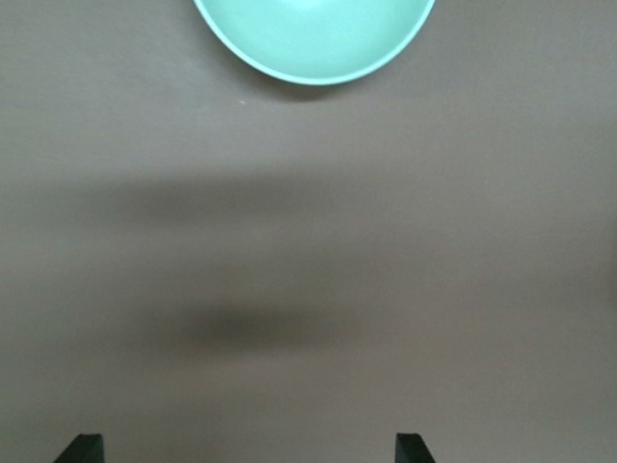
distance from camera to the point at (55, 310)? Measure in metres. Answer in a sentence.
The picture puts the point at (55, 310) at a depth of 0.313 m.
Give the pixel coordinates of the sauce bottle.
I can't find the sauce bottle in this picture.
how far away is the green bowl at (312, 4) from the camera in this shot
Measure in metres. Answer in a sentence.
The estimated depth of the green bowl at (312, 4) from the camera is 0.296 m.
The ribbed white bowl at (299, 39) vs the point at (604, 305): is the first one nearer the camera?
I can't answer that: there isn't a ribbed white bowl in the photo.
